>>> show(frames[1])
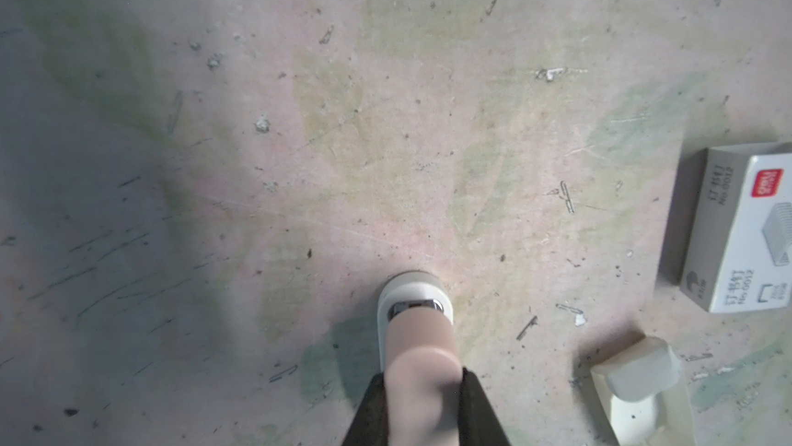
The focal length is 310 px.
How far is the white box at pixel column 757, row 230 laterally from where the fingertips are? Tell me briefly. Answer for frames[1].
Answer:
Probably 11.4 centimeters right.
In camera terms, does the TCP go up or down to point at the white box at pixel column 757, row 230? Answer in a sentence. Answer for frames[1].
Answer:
It's up.
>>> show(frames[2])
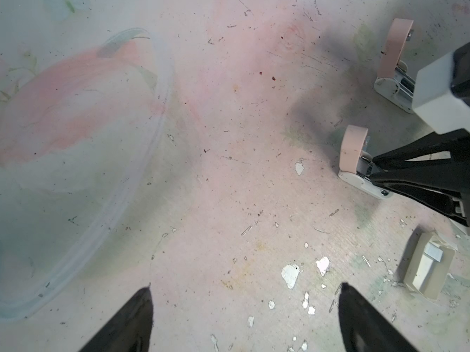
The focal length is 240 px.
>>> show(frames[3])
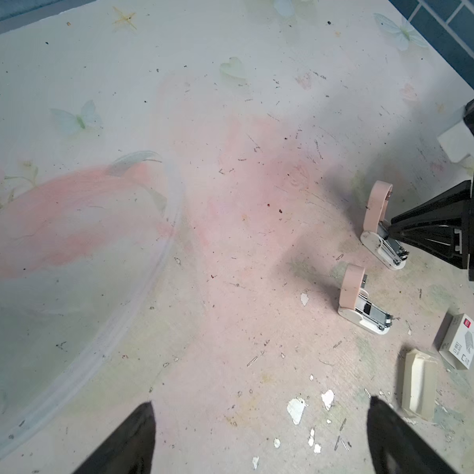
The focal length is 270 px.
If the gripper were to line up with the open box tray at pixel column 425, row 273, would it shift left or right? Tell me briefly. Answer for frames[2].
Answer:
right
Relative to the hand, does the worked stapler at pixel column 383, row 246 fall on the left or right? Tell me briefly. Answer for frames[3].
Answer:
Going by the photo, right.
